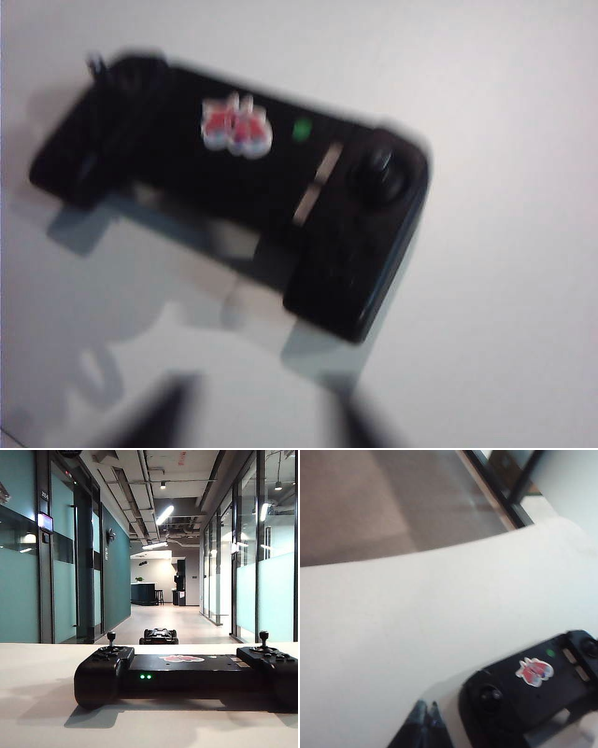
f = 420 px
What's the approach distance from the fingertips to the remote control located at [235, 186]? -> 5.3 inches
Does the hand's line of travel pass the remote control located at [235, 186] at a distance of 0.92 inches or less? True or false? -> False
